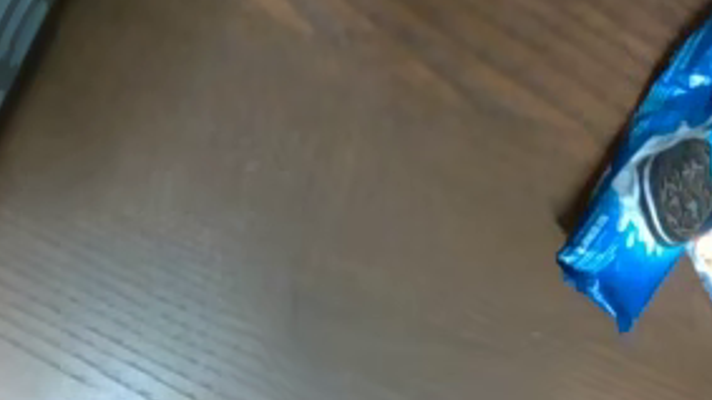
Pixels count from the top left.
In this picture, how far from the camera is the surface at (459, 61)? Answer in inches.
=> About 14.5 in.
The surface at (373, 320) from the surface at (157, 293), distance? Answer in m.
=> roughly 0.097 m
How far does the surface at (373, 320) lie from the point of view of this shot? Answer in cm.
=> About 36.9 cm.
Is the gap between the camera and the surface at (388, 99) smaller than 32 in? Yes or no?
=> yes
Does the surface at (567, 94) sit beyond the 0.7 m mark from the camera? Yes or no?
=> no
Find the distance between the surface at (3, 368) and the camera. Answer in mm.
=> About 356 mm from the camera.
